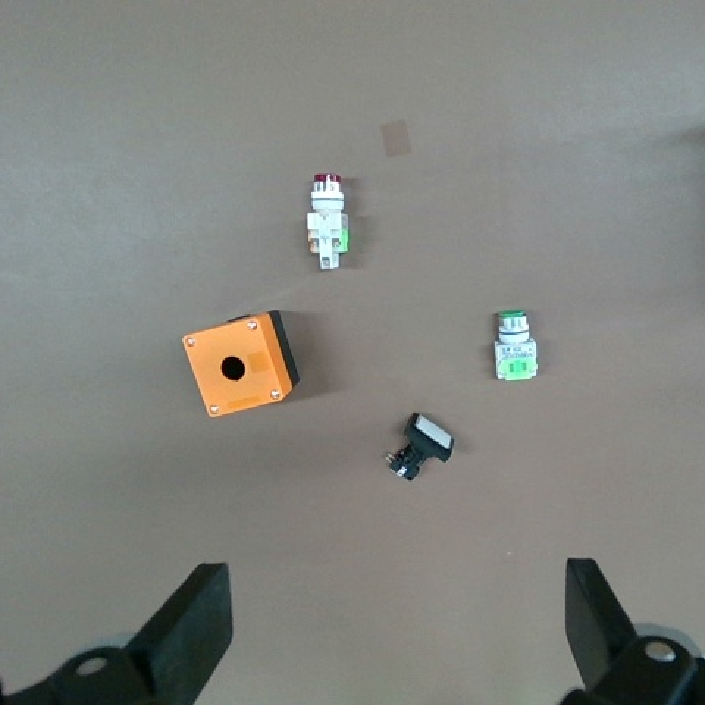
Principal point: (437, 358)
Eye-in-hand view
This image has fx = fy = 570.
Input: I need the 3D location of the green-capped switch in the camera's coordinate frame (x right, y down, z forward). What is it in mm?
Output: (72, -12, 534)
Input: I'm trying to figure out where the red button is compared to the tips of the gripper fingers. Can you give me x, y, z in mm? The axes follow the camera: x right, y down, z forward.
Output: (-88, -184, 339)
